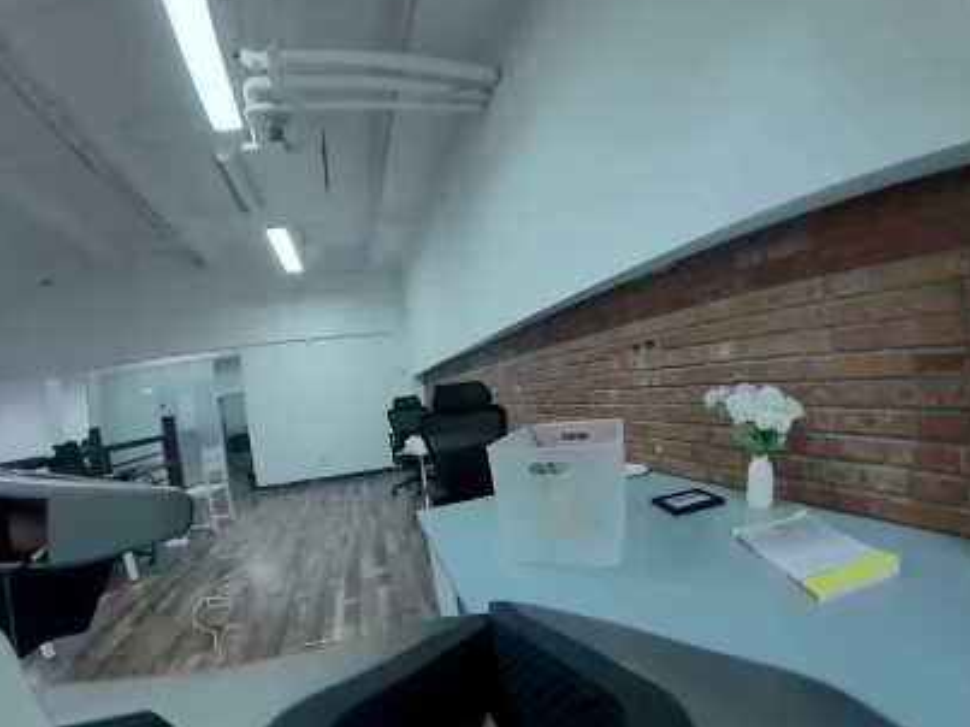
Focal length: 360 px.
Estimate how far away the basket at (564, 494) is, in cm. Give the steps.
True span ~ 23.3 cm
Edges: (494, 493), (624, 493)
Span in the image = 624 - 494 = 130 px
Depth = focal length * true span / span in the image = 360 * 23.3 / 130 = 64.5 cm
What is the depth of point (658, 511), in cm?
83.2
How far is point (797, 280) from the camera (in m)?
0.654
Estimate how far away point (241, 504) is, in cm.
392.9
